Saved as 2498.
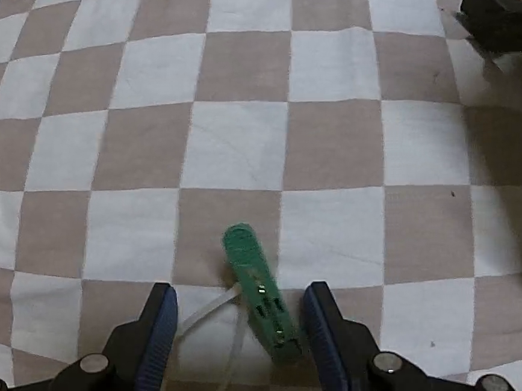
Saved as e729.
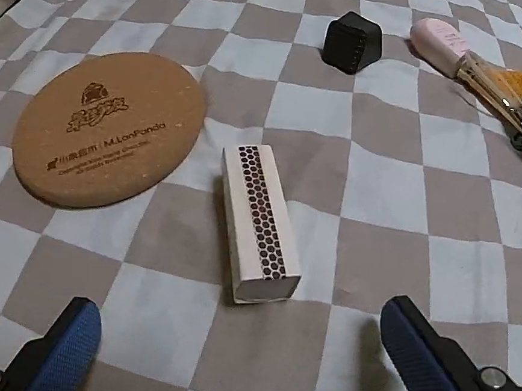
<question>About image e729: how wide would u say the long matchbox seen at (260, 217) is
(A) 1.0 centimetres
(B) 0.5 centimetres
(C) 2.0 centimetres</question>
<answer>C</answer>
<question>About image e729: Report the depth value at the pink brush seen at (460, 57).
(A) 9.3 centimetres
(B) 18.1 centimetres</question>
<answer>B</answer>
